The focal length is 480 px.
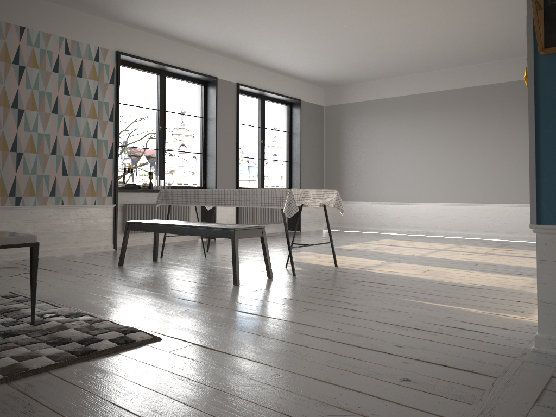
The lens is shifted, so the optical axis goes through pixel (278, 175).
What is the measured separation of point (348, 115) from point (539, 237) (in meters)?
7.76

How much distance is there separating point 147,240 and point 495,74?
628cm

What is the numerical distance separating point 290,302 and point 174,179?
43.9m

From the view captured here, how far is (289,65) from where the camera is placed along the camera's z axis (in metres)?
8.46

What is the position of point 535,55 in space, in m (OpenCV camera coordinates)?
(1.24, -0.58, 2.32)

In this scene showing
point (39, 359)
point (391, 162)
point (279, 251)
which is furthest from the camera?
point (391, 162)

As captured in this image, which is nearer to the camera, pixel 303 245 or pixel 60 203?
pixel 303 245

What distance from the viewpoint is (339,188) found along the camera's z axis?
9.97 meters

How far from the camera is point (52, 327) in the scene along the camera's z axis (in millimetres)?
2525

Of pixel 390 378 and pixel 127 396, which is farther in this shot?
pixel 390 378

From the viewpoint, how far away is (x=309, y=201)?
4504 mm

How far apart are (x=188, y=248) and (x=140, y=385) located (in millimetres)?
4718

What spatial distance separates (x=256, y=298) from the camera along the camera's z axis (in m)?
3.39

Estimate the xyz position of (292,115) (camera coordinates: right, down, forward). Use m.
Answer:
(0.29, -1.21, 9.65)

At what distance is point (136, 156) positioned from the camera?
4273 centimetres

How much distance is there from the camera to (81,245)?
19.5ft

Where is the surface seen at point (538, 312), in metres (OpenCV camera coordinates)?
(1.23, 0.65, 2.27)

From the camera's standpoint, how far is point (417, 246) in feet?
22.7

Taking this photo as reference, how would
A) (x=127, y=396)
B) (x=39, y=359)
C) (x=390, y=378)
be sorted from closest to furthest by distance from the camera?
(x=127, y=396) < (x=390, y=378) < (x=39, y=359)

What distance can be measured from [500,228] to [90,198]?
6.39 m

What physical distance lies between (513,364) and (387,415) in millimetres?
810

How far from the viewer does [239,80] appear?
26.9 feet

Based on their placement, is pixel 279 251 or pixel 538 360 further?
pixel 279 251
